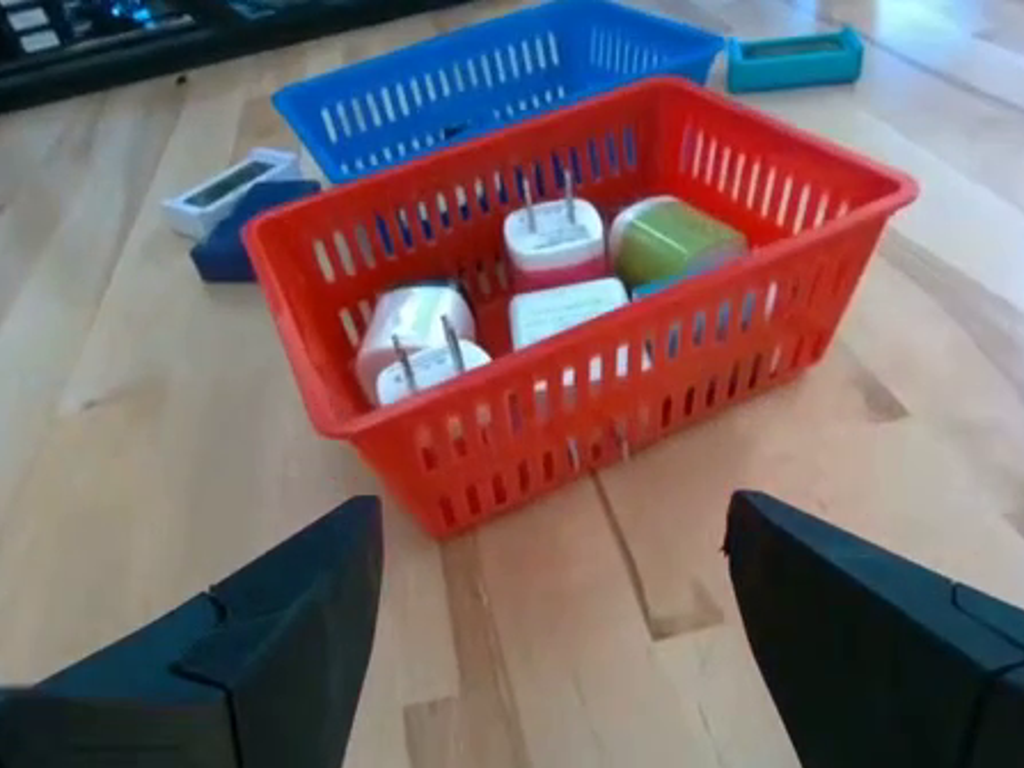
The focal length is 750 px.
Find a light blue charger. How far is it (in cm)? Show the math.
Location: (791, 60)
Endpoints: (730, 66), (862, 54)
Size in the image = sqrt((862 - 730)^2 + (66 - 54)^2) = 133 px
Physical size: about 6.1 cm
Depth = focal length * physical size / size in the image = 750 * 6.1 / 133 = 34.4 cm
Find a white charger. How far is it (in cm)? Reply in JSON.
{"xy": [200, 207], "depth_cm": 36.4}
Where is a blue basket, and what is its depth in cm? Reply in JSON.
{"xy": [495, 72], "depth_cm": 34.6}
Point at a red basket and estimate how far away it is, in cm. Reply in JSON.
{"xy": [470, 448], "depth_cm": 17.2}
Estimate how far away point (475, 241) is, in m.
0.255
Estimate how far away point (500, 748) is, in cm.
15.5
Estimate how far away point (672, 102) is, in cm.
25.0
